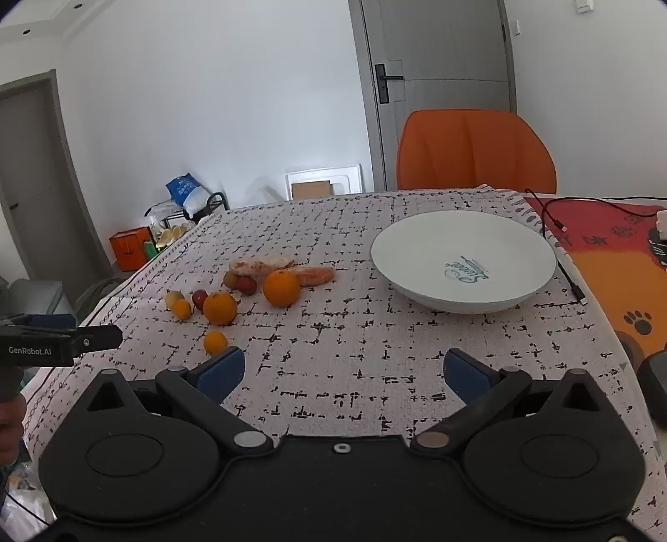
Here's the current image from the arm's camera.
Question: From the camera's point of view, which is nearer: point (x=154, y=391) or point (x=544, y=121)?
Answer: Point (x=154, y=391) is nearer.

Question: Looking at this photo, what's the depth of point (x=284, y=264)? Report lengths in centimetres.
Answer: It's 35.9 cm away.

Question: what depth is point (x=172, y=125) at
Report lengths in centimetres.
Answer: That's 167.3 cm.

